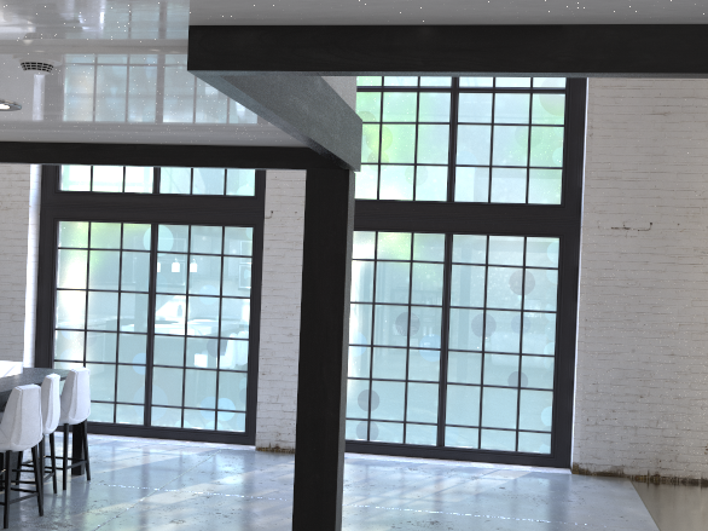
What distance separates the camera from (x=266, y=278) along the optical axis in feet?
34.4

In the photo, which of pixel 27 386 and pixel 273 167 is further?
pixel 27 386

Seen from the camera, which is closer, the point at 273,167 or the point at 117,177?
the point at 273,167

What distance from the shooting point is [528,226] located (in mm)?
10383

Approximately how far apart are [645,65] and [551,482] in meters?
8.18

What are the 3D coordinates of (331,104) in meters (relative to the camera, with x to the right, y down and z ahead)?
(-0.07, -0.49, 3.29)

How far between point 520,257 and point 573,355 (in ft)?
3.48

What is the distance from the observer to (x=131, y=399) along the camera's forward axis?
433 inches

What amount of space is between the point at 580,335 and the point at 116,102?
768cm

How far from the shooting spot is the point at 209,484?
8.78m

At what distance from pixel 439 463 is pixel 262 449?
1720mm

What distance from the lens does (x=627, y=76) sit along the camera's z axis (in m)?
1.90

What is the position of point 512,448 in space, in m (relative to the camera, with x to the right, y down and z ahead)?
(1.53, 1.77, 10.45)

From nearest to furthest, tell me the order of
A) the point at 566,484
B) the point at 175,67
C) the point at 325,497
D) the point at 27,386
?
the point at 175,67
the point at 325,497
the point at 27,386
the point at 566,484

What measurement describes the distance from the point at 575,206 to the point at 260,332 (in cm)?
327

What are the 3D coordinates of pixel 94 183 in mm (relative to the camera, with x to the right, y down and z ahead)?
(-2704, -857, 11064)

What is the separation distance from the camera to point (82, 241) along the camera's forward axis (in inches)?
436

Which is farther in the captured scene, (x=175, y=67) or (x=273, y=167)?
(x=273, y=167)

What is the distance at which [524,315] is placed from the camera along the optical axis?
1045 cm

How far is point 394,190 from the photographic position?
1063cm

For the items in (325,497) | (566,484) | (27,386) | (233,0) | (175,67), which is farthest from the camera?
(566,484)

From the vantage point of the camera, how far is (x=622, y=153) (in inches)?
394

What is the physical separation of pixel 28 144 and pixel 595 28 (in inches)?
111
